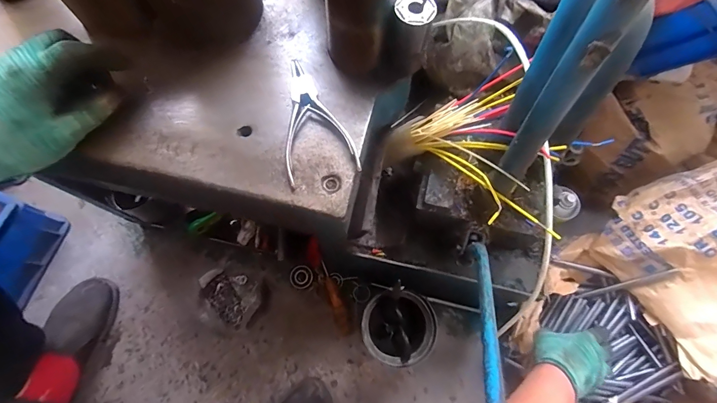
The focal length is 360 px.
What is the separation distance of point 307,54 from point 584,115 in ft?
0.950

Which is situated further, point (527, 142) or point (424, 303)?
point (424, 303)

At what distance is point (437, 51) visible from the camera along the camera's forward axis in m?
0.493

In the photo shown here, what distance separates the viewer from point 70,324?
2.155 ft

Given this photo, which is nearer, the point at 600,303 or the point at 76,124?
the point at 76,124

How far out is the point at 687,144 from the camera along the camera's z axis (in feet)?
2.225

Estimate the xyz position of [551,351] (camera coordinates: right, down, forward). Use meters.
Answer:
(0.283, 0.219, 0.528)

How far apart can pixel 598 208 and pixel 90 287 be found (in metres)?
1.041

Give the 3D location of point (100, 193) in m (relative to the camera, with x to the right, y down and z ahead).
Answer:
(-0.421, -0.013, 0.589)

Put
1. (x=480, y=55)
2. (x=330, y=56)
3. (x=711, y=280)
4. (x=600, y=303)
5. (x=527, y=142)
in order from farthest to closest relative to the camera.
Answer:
1. (x=600, y=303)
2. (x=711, y=280)
3. (x=480, y=55)
4. (x=330, y=56)
5. (x=527, y=142)

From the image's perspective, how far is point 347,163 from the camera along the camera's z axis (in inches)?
13.99

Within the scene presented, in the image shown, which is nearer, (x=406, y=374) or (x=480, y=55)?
(x=480, y=55)

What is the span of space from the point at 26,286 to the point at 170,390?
35.1 cm

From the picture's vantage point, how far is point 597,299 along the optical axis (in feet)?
2.140

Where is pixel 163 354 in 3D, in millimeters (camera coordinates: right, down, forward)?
(-379, 297, 700)

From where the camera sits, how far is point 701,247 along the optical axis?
1.786ft

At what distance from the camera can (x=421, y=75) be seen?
0.513 metres

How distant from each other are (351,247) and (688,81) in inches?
30.15

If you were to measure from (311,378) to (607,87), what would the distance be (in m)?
0.649

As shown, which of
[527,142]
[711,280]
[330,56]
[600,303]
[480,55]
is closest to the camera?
[527,142]

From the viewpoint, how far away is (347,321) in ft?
2.328

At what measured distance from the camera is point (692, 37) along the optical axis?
54.9 cm

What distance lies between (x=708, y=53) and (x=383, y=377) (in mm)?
790
